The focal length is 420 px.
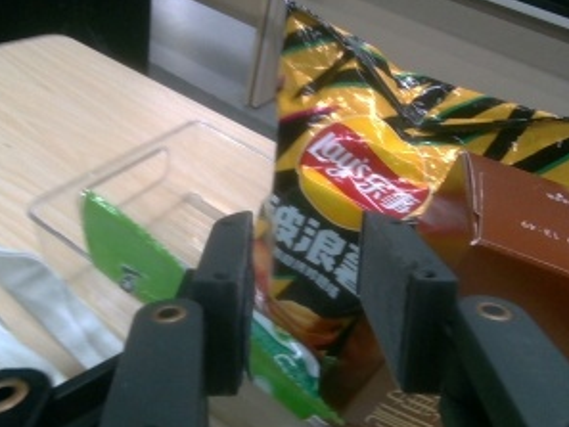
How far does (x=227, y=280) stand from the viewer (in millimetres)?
73

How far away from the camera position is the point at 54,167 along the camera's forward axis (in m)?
0.368

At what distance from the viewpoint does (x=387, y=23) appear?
140.2cm

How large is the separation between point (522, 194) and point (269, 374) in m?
0.098

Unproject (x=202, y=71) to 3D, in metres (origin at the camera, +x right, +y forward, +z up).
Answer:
(-0.390, 1.969, 0.671)

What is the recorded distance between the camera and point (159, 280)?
150 millimetres

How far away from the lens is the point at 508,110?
18.1cm

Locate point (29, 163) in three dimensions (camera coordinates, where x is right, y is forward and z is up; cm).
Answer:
(-22.9, 36.5, 4.5)

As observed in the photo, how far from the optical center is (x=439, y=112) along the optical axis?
201 mm

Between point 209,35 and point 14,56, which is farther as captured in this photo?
point 209,35

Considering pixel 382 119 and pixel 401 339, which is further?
pixel 382 119

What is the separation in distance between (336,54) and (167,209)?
21.4 centimetres

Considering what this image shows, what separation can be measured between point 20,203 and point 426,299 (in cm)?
35.0

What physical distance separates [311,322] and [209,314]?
0.502ft

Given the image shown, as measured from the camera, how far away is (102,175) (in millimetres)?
266

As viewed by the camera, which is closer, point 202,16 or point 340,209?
point 340,209

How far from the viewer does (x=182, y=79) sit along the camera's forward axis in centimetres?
188.1

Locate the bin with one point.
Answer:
[142,169]
